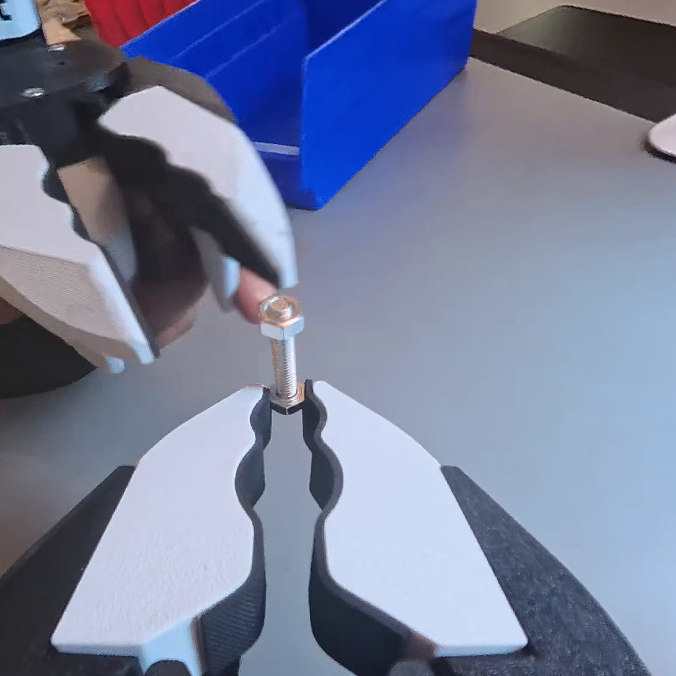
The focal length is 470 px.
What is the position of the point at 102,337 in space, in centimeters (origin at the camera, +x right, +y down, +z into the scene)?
(-5.0, 0.1, 9.5)

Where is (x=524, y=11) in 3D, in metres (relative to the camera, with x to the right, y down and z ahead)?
(0.197, -0.346, 0.616)

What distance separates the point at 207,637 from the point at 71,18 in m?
1.14

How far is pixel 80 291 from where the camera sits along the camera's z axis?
0.315 feet

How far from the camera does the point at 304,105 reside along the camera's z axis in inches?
12.86

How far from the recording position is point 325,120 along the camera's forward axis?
35.2 centimetres

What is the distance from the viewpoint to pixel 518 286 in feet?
0.97

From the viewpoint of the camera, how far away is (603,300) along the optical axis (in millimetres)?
279

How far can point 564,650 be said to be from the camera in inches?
2.36

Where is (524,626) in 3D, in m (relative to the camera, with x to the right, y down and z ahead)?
(0.026, 0.041, 0.063)

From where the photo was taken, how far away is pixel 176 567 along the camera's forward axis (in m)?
0.07

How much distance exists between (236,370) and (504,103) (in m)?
0.35

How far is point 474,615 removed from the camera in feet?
0.21

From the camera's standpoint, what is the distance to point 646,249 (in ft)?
1.00
